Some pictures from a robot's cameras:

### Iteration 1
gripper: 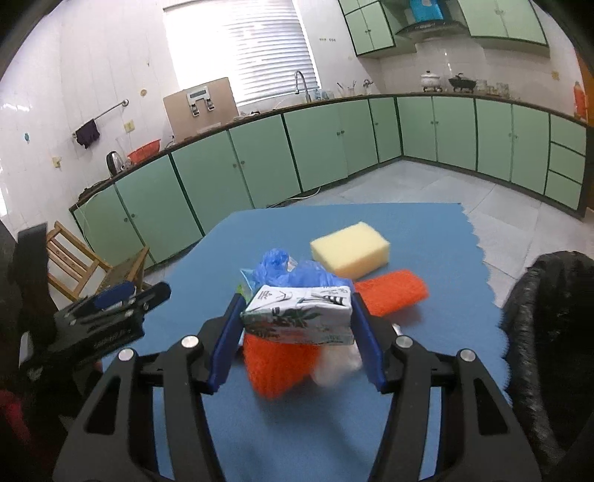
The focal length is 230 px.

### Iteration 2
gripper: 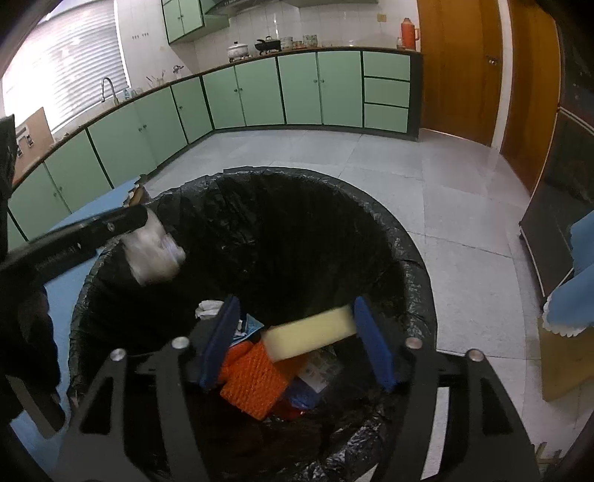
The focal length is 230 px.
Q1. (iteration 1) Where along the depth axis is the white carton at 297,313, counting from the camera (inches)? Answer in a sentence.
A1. The white carton at 297,313 appears at a camera distance of 4.2 in.

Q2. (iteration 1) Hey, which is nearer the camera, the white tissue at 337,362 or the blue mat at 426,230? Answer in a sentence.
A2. Looking at the white tissue at 337,362 and the blue mat at 426,230, what sits nearer the lens is the white tissue.

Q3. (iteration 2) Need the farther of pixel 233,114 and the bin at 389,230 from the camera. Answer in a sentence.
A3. Of the two, pixel 233,114 and the bin at 389,230, the farther is pixel 233,114.

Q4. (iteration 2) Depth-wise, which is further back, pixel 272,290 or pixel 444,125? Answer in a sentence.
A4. Comparing how far pixel 272,290 and pixel 444,125 are from the camera, the farther is pixel 444,125.

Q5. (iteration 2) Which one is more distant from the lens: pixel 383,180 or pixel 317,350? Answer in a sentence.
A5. Between pixel 383,180 and pixel 317,350, the more distant from the lens is pixel 383,180.

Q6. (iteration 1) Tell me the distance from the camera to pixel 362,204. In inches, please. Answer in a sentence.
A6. The camera's distance to pixel 362,204 comes out to 18.4 in.

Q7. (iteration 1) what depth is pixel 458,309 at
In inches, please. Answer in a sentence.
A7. Measured from the camera, pixel 458,309 is 8.1 in away.

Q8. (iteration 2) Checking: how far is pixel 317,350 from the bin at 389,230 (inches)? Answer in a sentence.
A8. Pixel 317,350 and the bin at 389,230 are 8.2 in apart.

